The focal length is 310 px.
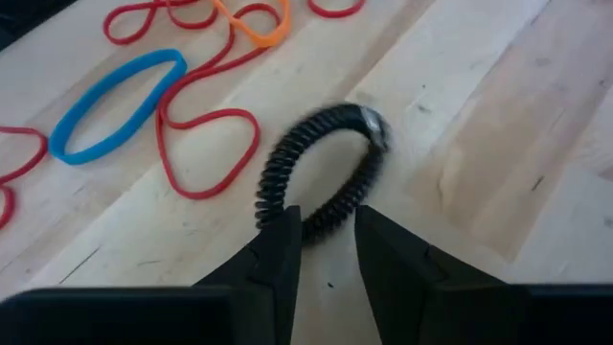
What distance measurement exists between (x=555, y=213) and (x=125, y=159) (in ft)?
0.564

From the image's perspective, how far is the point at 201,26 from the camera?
172mm

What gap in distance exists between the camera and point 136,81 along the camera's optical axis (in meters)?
0.160

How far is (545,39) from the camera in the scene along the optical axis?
14.4 cm

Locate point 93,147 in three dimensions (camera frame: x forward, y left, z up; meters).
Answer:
(0.139, 0.095, 0.011)

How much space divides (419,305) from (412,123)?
0.086 metres

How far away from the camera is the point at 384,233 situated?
8.4 centimetres

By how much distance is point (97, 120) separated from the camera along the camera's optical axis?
151mm

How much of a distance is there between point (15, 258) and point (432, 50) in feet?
0.658

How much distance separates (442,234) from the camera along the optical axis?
0.110 m

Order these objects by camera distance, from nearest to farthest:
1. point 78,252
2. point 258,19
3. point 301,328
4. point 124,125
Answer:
point 301,328, point 78,252, point 124,125, point 258,19

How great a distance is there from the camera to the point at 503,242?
0.106 metres

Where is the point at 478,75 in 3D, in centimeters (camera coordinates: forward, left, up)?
(13.9, -7.8, 4.3)

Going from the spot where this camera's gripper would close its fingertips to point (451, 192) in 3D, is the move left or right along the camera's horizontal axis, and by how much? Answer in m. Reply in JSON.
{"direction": "right", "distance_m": 0.045}

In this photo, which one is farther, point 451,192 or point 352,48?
point 352,48

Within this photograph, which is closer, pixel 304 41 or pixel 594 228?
pixel 594 228

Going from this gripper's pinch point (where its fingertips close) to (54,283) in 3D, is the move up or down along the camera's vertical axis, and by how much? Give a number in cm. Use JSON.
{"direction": "down", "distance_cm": 2.4}

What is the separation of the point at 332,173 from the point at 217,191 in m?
0.047

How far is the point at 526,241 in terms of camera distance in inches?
4.16

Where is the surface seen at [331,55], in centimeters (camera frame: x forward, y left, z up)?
(15.3, -1.4, 5.7)

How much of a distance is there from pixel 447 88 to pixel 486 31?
4.2cm

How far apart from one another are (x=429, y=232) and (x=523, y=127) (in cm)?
6.0

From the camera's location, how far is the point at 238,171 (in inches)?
5.09

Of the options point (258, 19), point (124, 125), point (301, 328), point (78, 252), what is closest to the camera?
point (301, 328)

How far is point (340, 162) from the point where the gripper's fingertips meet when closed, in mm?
28

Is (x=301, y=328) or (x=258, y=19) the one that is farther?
(x=258, y=19)

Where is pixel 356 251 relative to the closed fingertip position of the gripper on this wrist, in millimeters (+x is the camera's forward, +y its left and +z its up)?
(2, -8, -10)
